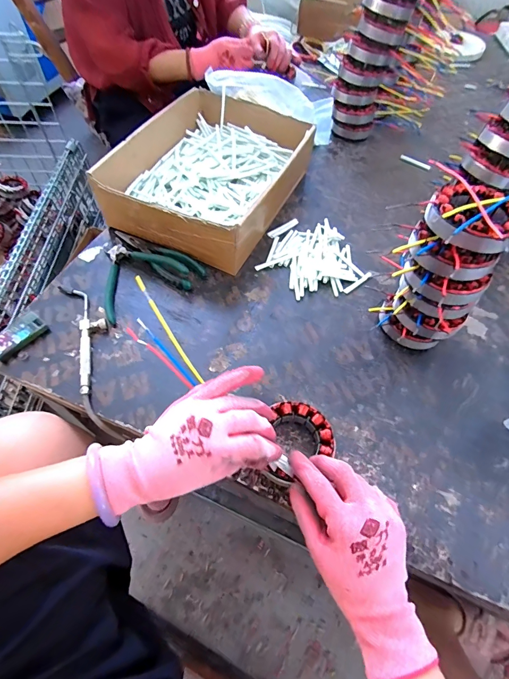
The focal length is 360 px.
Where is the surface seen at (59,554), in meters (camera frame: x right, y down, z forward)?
(-0.187, 0.206, 0.342)

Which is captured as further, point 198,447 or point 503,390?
point 503,390

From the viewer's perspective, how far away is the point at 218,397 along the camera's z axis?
32.4cm

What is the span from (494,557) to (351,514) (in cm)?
18.6

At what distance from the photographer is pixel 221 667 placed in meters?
0.681

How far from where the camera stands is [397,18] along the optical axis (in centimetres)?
60.5

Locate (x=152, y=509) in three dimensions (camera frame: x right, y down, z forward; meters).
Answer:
(-0.199, 0.332, 0.695)

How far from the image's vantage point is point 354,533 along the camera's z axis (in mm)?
283

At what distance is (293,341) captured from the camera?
1.587 feet

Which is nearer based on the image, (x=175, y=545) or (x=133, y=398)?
(x=133, y=398)

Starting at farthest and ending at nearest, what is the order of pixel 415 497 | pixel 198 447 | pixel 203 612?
pixel 203 612 → pixel 415 497 → pixel 198 447

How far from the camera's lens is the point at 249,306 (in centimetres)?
50.6

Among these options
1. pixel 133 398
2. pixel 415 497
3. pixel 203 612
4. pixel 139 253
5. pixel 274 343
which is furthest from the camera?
pixel 203 612

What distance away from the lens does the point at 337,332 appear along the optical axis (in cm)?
49.2

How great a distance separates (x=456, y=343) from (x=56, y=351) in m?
0.533

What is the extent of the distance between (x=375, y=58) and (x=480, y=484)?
0.719 metres

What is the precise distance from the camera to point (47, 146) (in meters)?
1.095

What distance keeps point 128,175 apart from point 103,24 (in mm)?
526

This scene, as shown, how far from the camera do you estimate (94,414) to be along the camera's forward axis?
0.412m

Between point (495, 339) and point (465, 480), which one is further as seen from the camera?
point (495, 339)

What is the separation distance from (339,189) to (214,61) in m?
0.445

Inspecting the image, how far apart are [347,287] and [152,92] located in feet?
2.326

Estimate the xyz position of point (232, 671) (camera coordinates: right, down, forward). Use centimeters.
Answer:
(-4.2, 63.2, 67.7)
